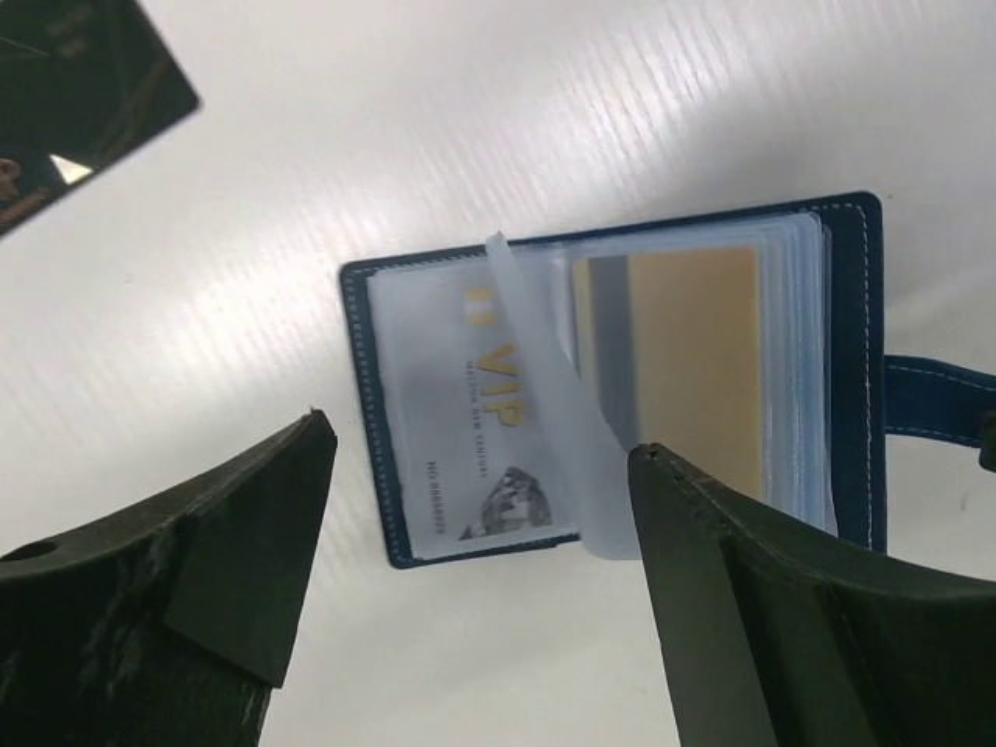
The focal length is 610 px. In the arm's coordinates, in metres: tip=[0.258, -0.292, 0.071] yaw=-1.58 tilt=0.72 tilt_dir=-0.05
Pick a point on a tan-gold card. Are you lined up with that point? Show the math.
Tan-gold card: pixel (669, 330)
Where the gripper would land, going straight down: (477, 416)
Offset right in the picture ≈ 0.055 m
Offset up in the picture ≈ 0.030 m
Picture right, in the arm's axes = (cos(yaw), sin(yaw)) = (cos(-1.58), sin(-1.58)) = (-0.009, -1.000)
Picture up, in the arm's axes = (-sin(yaw), cos(yaw)) = (1.000, -0.009)
Move = offset right × picture right + offset up × picture up = 0.055 × (-0.009, -1.000) + 0.030 × (1.000, -0.009) = (0.030, -0.055) m
Goal = tip + move = (0.258, -0.292) + (0.030, -0.055) = (0.288, -0.347) m
Length of the move = √(0.030² + (-0.055)²) = 0.063 m
Lined up (within 0.02 m)? 0.063 ≥ 0.02, so no
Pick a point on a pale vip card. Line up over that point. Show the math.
Pale vip card: pixel (483, 489)
Where the gripper would land, going straight down: (477, 416)
Offset right in the picture ≈ 0.002 m
Offset up in the picture ≈ -0.024 m
Picture right, in the arm's axes = (cos(yaw), sin(yaw)) = (cos(-1.58), sin(-1.58)) = (-0.009, -1.000)
Picture up, in the arm's axes = (-sin(yaw), cos(yaw)) = (1.000, -0.009)
Move = offset right × picture right + offset up × picture up = 0.002 × (-0.009, -1.000) + (-0.024) × (1.000, -0.009) = (-0.024, -0.002) m
Goal = tip + move = (0.258, -0.292) + (-0.024, -0.002) = (0.234, -0.294) m
Length of the move = √((-0.024)² + (-0.002)²) = 0.024 m
Lined up before moving (within 0.02 m)? 0.024 ≥ 0.02, so no
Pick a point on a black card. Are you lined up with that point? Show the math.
Black card: pixel (91, 81)
Where the gripper would land, going straight down: (477, 416)
Offset right in the picture ≈ -0.115 m
Offset up in the picture ≈ 0.104 m
Picture right, in the arm's axes = (cos(yaw), sin(yaw)) = (cos(-1.58), sin(-1.58)) = (-0.009, -1.000)
Picture up, in the arm's axes = (-sin(yaw), cos(yaw)) = (1.000, -0.009)
Move = offset right × picture right + offset up × picture up = -0.115 × (-0.009, -1.000) + 0.104 × (1.000, -0.009) = (0.105, 0.114) m
Goal = tip + move = (0.258, -0.292) + (0.105, 0.114) = (0.363, -0.178) m
Length of the move = √(0.105² + 0.114²) = 0.155 m
Lined up (within 0.02 m)? 0.155 ≥ 0.02, so no
